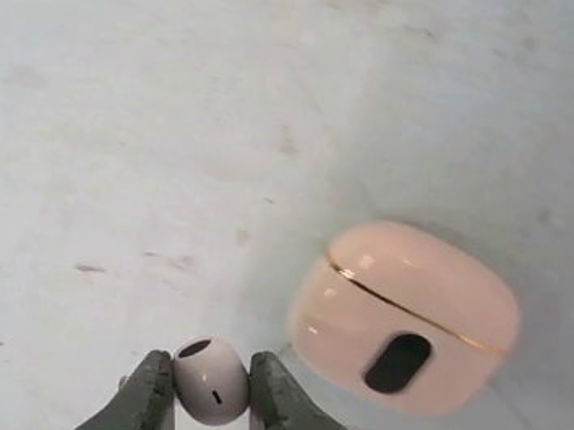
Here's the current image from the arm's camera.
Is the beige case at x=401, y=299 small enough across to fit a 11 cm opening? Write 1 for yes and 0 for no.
1
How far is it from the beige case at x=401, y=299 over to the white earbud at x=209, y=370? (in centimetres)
5.2
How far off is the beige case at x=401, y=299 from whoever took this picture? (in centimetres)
16.3
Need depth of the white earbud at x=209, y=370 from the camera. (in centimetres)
14.0
